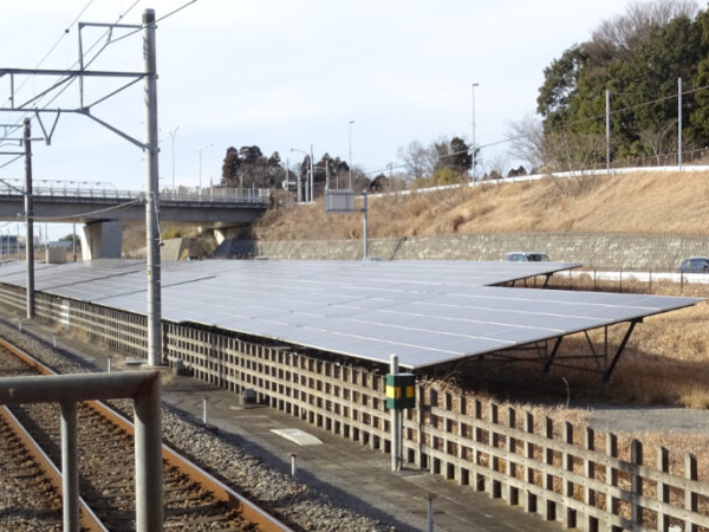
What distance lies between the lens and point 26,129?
3783cm

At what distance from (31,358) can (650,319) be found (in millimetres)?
18749

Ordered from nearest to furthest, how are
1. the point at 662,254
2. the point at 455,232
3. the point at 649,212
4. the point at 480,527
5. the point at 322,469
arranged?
the point at 480,527
the point at 322,469
the point at 662,254
the point at 649,212
the point at 455,232

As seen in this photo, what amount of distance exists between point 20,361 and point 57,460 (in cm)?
1306

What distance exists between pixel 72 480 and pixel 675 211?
5325 cm

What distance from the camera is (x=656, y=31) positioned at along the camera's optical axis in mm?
71447

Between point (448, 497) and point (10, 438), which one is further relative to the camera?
point (10, 438)

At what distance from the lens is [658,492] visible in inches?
335

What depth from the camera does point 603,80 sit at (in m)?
77.5

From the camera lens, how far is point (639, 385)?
19.7m

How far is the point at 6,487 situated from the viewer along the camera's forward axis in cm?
1106

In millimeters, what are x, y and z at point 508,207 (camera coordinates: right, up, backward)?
(11401, 4318, -70160)

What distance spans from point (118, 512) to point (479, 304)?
10407mm

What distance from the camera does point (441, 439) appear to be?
11.9m

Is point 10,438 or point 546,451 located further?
point 10,438

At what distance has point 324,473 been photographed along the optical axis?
12143mm

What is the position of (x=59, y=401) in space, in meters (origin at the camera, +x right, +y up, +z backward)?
(-0.92, -0.42, -2.96)

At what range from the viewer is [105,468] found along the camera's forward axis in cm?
1212

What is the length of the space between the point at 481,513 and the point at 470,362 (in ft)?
40.7

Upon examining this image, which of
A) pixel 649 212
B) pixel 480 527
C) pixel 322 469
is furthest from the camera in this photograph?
pixel 649 212

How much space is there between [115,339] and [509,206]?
46.1 metres

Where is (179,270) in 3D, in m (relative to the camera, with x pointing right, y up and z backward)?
(-7.23, -0.18, -39.38)

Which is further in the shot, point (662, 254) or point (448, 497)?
point (662, 254)
